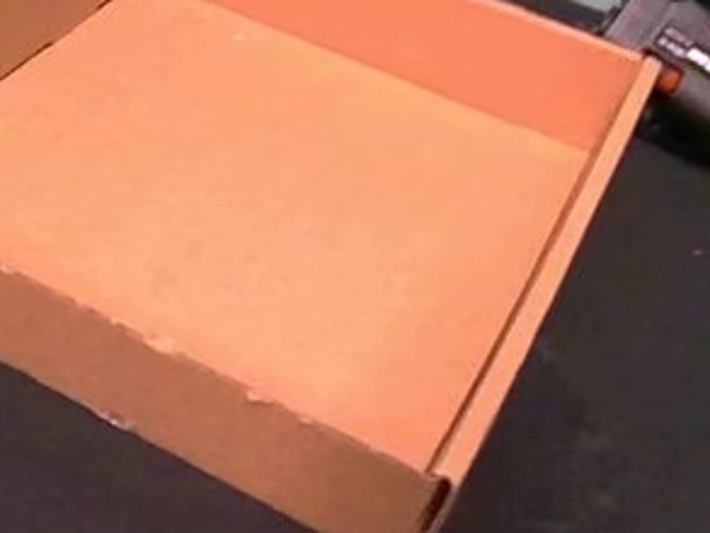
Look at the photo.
Depth of the point at 539,403 from the viewer (mm)?
268

Estimate how far from the lens the point at 522,88 is. Report lengths in mm.
357

The point at 582,396: less than 500 millimetres from camera? Write 1 for yes and 0 for no.
1

Report the depth value at the point at 628,328. Report lengths in mm.
297

If I'm looking through this camera, how far away is the point at 202,54 (mm)?
361

